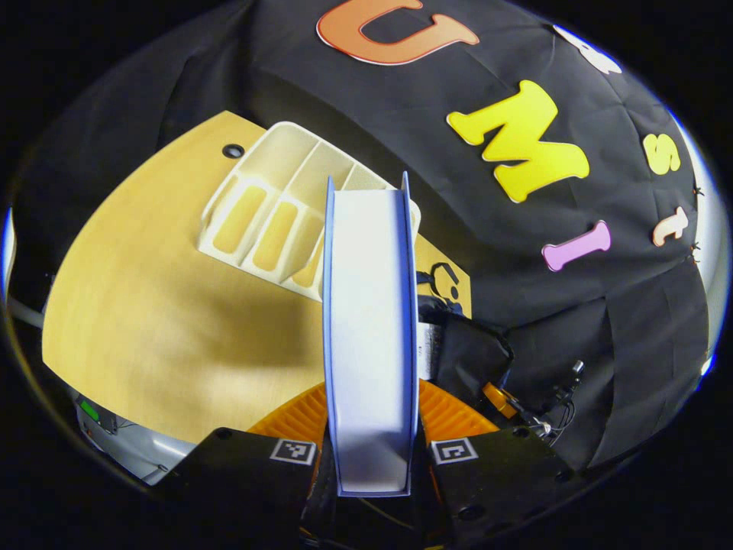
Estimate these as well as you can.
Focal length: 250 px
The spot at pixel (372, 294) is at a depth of 11 centimetres.
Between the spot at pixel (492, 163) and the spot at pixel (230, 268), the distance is 64 centimetres.
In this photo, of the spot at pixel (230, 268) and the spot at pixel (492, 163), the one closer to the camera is the spot at pixel (230, 268).
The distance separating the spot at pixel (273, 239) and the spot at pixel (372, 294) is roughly 39 centimetres.
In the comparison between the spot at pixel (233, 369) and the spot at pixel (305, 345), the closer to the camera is the spot at pixel (233, 369).
